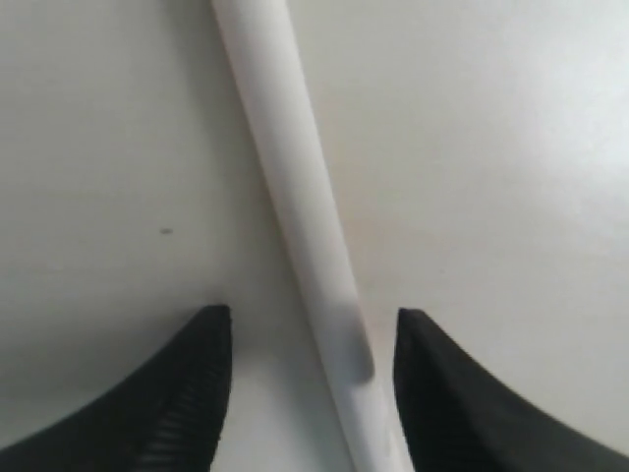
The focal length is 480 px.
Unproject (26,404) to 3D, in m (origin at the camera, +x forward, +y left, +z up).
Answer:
(0.110, 0.064, -0.043)

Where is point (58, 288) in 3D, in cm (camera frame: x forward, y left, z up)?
(10.3, 5.4, -1.6)

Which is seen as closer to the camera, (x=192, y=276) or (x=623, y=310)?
(x=192, y=276)

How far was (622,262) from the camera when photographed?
0.147 metres

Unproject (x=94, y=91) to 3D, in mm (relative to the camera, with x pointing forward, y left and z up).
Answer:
(92, 41, 23)

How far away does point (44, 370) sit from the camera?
0.355 feet

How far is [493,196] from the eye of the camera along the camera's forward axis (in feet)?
0.413

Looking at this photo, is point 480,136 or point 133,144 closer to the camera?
point 133,144

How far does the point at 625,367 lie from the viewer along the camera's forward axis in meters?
0.165

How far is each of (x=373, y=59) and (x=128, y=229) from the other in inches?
2.51

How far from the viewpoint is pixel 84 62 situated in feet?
0.295

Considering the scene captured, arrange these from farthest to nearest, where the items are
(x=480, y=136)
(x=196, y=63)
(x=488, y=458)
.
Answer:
(x=480, y=136), (x=196, y=63), (x=488, y=458)

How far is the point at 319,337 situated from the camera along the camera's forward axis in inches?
4.81

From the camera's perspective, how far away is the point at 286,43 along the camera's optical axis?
9.5cm

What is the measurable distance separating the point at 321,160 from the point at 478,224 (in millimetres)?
49

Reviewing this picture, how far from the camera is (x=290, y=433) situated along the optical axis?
13.4 cm

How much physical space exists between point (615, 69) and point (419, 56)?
55 millimetres

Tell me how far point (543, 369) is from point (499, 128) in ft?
0.270

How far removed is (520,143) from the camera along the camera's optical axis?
122mm

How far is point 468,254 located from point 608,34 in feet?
0.207

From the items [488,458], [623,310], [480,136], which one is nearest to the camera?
[488,458]

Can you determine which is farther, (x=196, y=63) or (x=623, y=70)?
(x=623, y=70)
